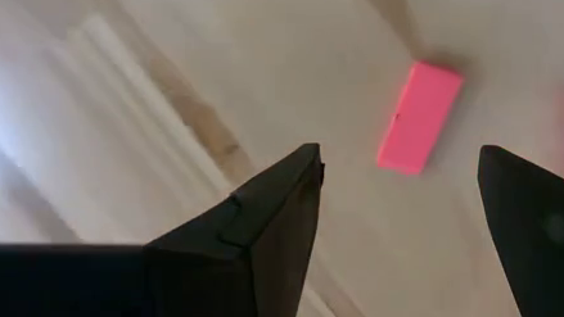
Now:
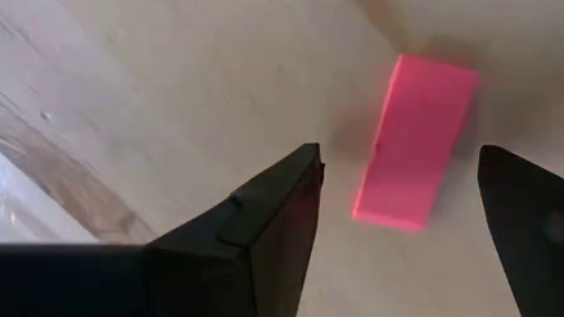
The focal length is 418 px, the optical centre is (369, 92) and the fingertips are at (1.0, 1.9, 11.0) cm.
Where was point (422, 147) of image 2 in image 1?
[424, 119]
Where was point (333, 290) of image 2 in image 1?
[353, 213]
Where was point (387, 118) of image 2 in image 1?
[404, 101]
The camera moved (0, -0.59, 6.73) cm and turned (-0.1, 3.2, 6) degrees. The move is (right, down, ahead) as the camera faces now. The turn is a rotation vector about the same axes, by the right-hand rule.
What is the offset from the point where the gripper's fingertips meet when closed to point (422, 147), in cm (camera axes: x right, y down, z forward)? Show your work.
Same point in image 1: (424, 119)
Lens distortion: small
Corrected for the turn = (424, 119) rotated by (0.1, -3.2, -6) degrees = (403, 113)
Shift in y = 113 - 147 = -34 px
Pixels from centre = 113 - 92 = 21 px
Depth = (focal length · move down - pixels from centre · move ahead) / shift = (418 · (-0.59) - 21 · 6.73) / (-34) = (-246.62 - 141.33) / (-34) = -387.95 / (-34) = 11.4 cm
Right of the camera = (x - centre x) · depth / focal length = (422 - 369) · 11.4 / 418 = 1.4 cm
Down from the camera = (y - centre y) · depth / focal length = (147 - 92) · 11.4 / 418 = 1.5 cm
From the fingertips = (right, down, depth) - fingertips = (1.4, 1.5, 11.4) - (1.0, 1.9, 11.0) = (0.4, -0.4, 0.4) cm
Between the fingers? maybe
